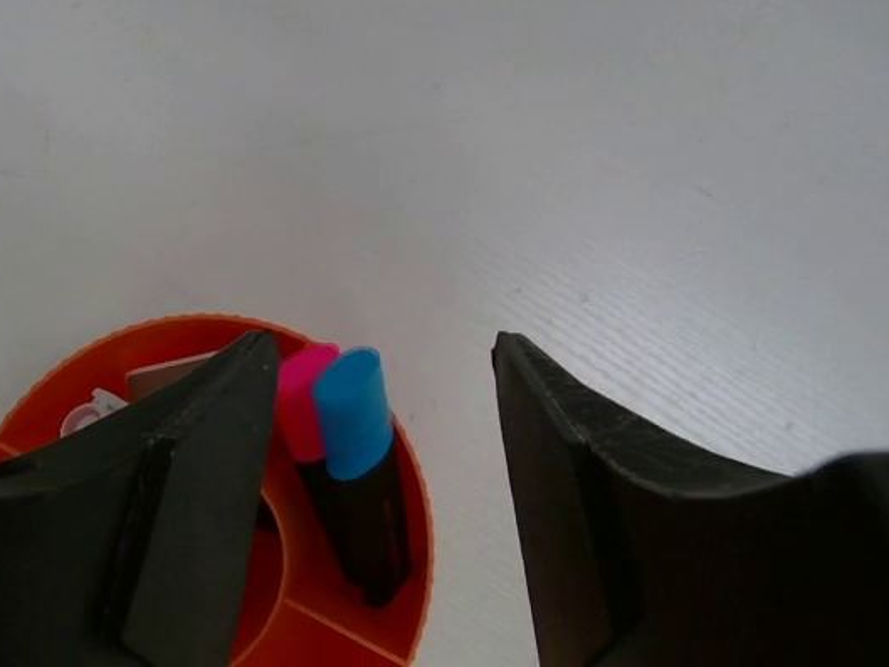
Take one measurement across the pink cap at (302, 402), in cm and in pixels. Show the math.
Physical size ≈ 3.5 cm
Edge pixels: (294, 459), (311, 346)
Size in pixels = √((311 − 294)² + (459 − 346)²) = 114 px
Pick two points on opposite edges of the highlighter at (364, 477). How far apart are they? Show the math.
Physical size ≈ 2.2 cm
Edge pixels: (331, 483), (397, 472)
Size in pixels = √((397 − 331)² + (483 − 472)²) = 67 px
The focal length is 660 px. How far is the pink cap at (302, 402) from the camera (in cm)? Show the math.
Distance from the camera = focal length × physical size / size in pixels = 660 × 3.5 / 114 = 20.3 cm
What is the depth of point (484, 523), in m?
0.295
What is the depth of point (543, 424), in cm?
10.0
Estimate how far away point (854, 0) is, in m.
0.376
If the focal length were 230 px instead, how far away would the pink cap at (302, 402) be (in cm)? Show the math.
Distance from the camera = focal length × physical size / size in pixels = 230 × 3.5 / 114 = 7.1 cm
